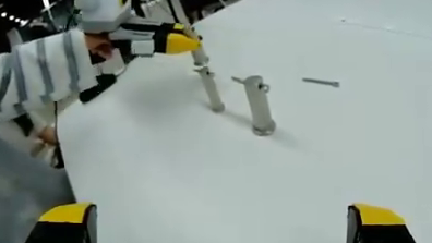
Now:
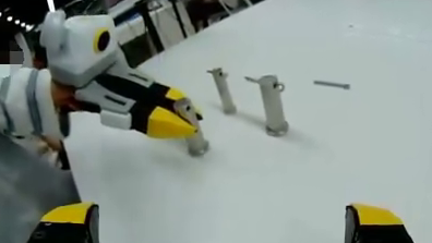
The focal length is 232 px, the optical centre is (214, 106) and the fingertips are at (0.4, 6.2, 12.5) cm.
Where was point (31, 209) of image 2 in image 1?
[28, 209]
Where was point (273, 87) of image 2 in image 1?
[258, 88]
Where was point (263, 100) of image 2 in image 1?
[249, 100]
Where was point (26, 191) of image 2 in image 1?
[24, 190]
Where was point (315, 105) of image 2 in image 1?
[304, 103]
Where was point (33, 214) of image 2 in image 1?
[31, 213]
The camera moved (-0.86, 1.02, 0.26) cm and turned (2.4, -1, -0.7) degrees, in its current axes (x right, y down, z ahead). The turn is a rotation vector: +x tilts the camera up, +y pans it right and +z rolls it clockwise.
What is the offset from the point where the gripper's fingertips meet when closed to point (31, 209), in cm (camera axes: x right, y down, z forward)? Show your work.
In image 1: (28, 209)
Lens distortion: too large to triangulate
Depth ≈ 18.9 cm
Right of the camera ≈ -21.7 cm
Down from the camera ≈ 12.2 cm
From the fingertips = (right, down, depth) - fingertips = (-21.7, 12.2, 18.9) - (0.4, 6.2, 12.5) = (-22.1, 6.0, 6.4) cm
Would closing now pinch that exact spot? no
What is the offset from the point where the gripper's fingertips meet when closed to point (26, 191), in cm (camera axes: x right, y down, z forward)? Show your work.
In image 1: (24, 190)
Lens distortion: too large to triangulate
Depth ≈ 20.6 cm
Right of the camera ≈ -23.7 cm
Down from the camera ≈ 10.6 cm
From the fingertips = (right, down, depth) - fingertips = (-23.7, 10.6, 20.6) - (0.4, 6.2, 12.5) = (-24.1, 4.4, 8.1) cm
Would closing now pinch that exact spot? no
